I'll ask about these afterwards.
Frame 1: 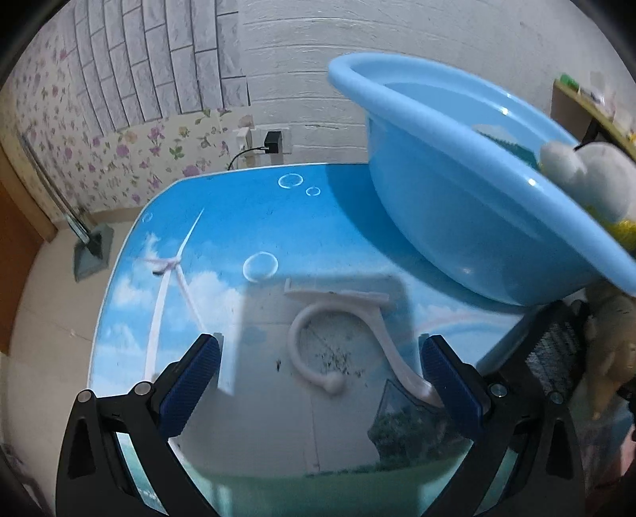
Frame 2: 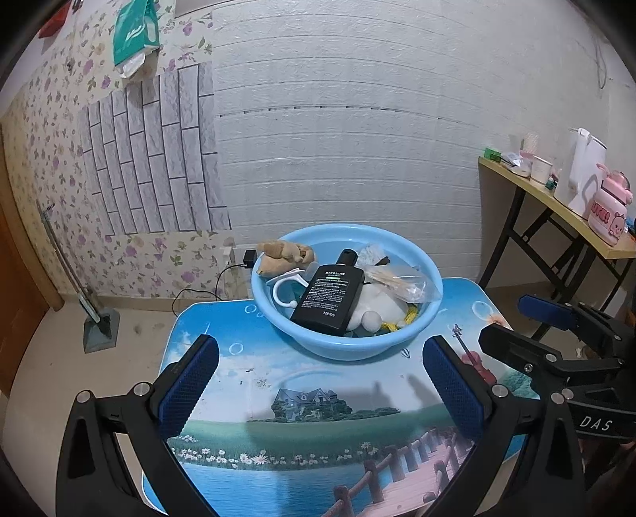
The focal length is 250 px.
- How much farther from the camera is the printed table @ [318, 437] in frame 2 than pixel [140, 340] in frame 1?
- 11.2 centimeters
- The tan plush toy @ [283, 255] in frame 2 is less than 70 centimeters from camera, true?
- yes
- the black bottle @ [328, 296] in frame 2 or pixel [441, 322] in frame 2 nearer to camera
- the black bottle @ [328, 296] in frame 2
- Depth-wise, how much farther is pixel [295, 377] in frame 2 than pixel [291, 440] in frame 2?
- 7.1 centimeters
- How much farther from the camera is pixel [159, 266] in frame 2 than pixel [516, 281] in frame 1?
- 81.7 centimeters
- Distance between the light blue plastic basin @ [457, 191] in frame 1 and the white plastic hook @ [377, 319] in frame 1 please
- 7.5 centimeters
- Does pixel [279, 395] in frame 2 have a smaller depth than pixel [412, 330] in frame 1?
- no
